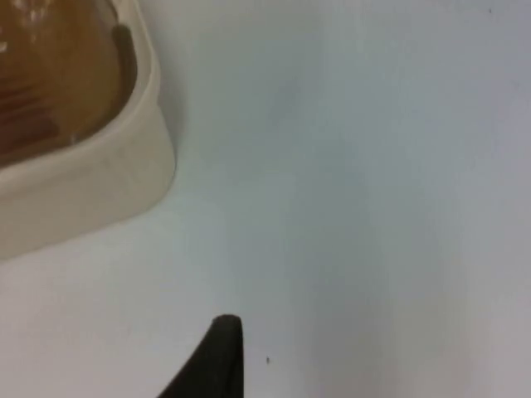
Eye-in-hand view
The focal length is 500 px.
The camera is 390 mm above the table.
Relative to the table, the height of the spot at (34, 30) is 177 mm.
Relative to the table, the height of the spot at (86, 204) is 55 mm.
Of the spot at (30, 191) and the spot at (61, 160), the spot at (30, 191) is lower.
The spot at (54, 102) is 153 mm above the table.
